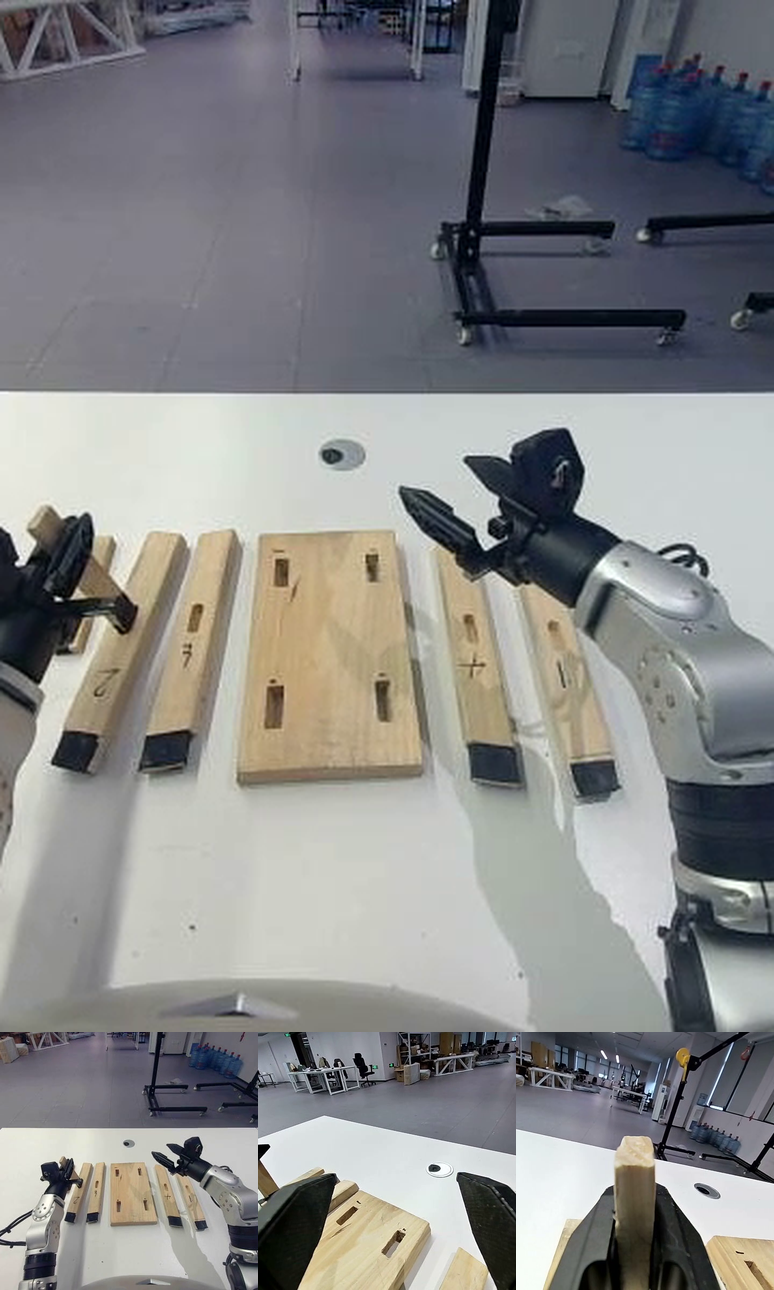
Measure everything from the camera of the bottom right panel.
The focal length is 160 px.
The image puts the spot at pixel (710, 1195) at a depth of 35.2 centimetres.
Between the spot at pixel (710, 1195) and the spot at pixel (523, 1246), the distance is 32.9 centimetres.
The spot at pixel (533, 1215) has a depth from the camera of 19.1 centimetres.
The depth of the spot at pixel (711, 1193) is 36.1 centimetres.
